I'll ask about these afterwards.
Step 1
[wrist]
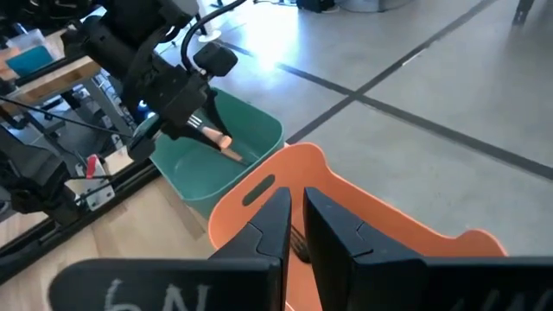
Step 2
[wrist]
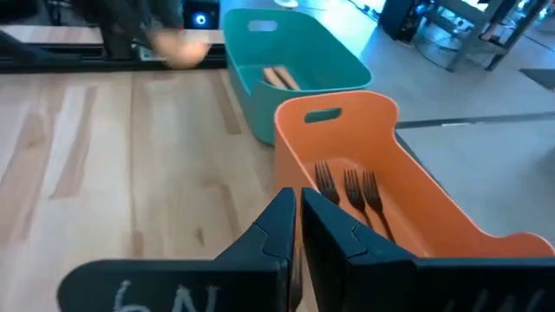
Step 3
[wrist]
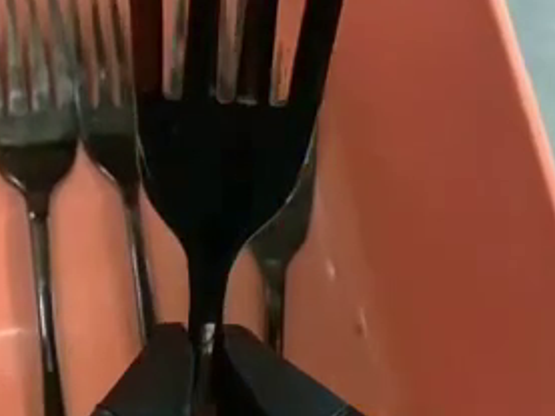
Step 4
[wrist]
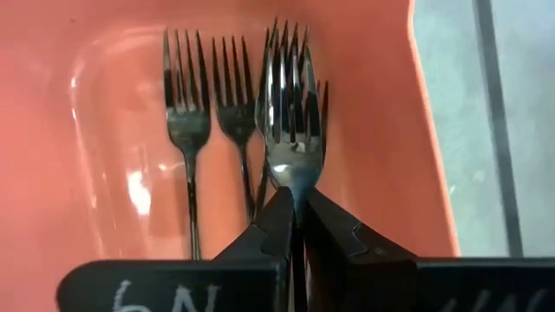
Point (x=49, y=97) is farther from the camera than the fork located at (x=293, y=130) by 0.03 m.
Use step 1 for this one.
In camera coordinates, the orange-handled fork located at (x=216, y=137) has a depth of 0.40 m.
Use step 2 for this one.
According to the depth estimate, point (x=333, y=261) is 0.07 m from the camera.
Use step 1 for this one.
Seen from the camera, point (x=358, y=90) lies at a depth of 2.05 m.
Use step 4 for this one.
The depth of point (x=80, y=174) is 0.15 m.
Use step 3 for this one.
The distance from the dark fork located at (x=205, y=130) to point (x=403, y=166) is 0.08 m.
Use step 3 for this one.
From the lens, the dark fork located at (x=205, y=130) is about 0.10 m away.
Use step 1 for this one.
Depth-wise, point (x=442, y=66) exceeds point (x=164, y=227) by 1.50 m.
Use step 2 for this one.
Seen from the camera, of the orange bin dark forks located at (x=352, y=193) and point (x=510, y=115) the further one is point (x=510, y=115).
